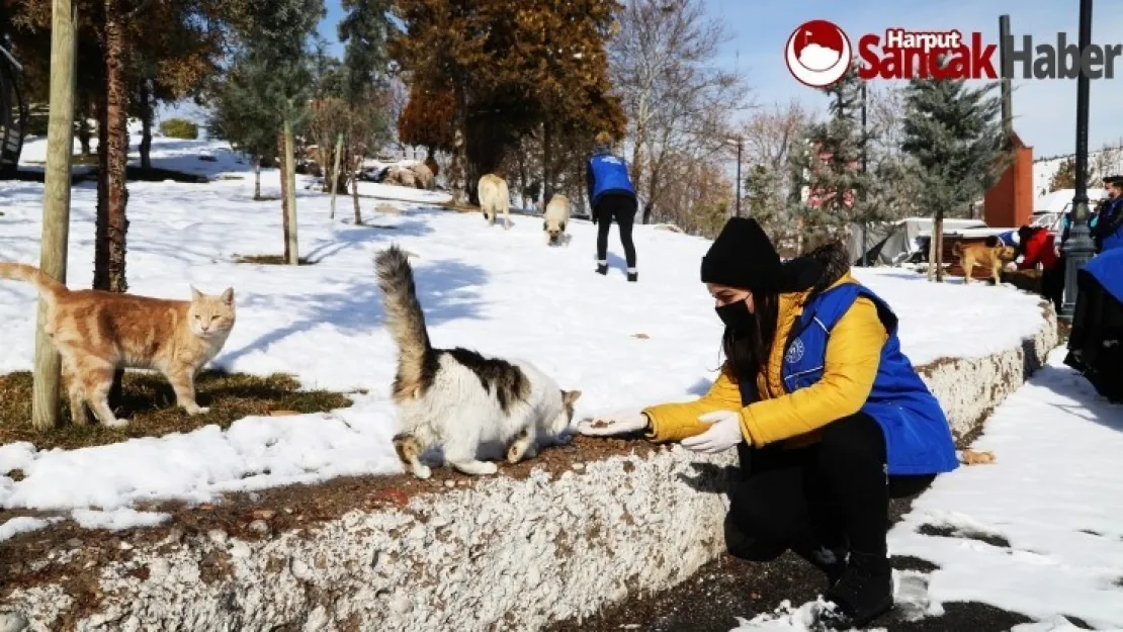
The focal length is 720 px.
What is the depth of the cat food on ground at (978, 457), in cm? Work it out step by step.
Edge pixels: (960, 456), (995, 456)
Real span ≈ 23.5 cm
Span in pixels = 995 - 960 = 35 px
Depth = focal length · real span / span in pixels = 720 · 23.5 / 35 = 483.4 cm
